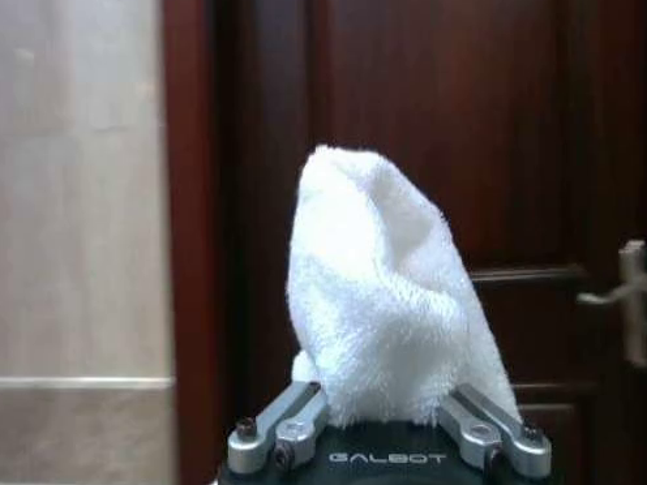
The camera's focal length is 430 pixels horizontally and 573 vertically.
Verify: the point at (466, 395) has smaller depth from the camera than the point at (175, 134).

yes

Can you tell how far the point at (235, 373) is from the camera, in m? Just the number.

0.687

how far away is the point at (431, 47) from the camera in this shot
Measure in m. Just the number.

0.678

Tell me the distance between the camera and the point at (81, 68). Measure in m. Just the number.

0.701

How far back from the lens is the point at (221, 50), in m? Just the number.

0.682

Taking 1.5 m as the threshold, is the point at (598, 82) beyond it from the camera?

no

